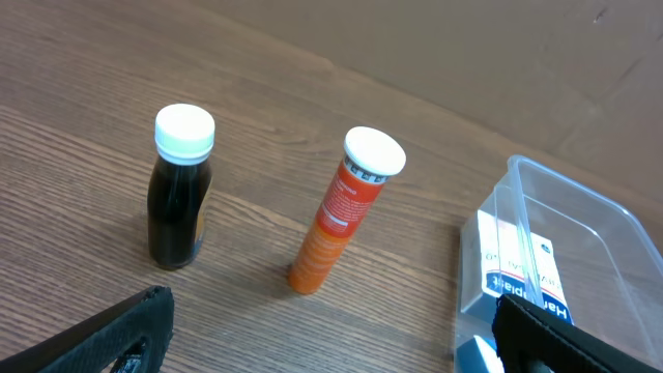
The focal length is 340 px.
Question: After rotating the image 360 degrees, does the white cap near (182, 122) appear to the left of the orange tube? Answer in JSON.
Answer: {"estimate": "yes"}

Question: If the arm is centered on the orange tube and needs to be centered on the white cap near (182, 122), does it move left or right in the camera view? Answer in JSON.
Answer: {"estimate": "left"}

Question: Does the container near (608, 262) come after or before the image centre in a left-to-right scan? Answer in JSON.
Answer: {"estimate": "after"}

